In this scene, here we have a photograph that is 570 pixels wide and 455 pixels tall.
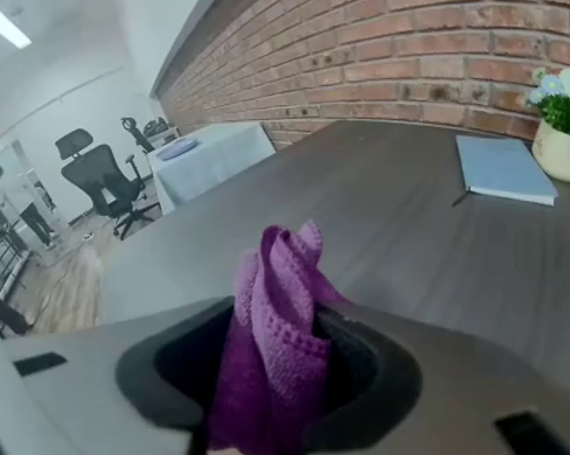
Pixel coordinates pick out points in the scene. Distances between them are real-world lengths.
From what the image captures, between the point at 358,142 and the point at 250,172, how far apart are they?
0.28 meters

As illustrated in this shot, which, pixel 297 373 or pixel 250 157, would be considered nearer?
pixel 297 373

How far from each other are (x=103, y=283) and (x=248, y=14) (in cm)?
107.2

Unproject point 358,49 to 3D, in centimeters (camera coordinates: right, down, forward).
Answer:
(22.6, -49.9, 44.7)

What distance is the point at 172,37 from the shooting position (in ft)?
2.90

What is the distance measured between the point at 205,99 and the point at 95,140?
2.73 m

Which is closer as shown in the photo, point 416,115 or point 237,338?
point 237,338

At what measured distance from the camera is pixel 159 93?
8.074 feet

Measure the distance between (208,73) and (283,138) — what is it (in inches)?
31.83

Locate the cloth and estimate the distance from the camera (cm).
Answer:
[278, 357], 8.0 cm

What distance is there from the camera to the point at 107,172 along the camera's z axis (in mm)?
1418

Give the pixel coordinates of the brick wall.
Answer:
(488,18)

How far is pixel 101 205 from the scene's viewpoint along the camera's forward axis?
1539 mm

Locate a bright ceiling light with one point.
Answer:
(4, 26)

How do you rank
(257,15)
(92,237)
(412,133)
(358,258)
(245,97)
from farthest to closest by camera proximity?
(92,237) → (245,97) → (257,15) → (412,133) → (358,258)

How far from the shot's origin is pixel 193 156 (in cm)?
85.9

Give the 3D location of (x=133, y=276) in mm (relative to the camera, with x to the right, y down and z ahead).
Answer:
(-248, 89, 291)

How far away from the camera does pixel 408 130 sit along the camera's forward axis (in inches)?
18.17

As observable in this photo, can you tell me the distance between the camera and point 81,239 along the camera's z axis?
224.2 cm

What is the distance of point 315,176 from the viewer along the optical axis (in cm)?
39.8
